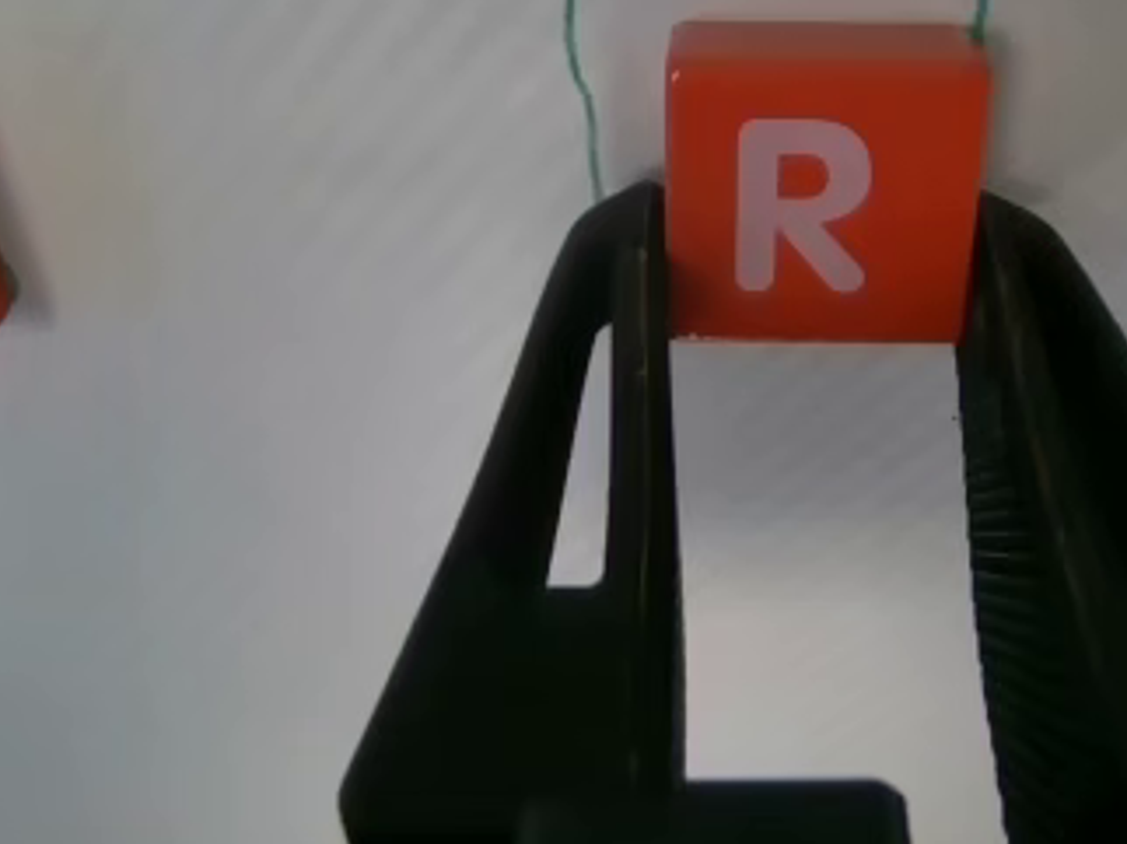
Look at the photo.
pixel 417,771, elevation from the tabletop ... 2.7 inches
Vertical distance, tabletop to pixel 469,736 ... 2.6 inches
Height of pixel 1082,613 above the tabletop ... 2.3 inches
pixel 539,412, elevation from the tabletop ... 1.5 inches
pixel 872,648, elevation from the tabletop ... 0.0 inches
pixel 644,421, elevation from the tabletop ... 1.5 inches
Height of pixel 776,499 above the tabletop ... 0.0 inches
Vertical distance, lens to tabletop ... 4.3 inches
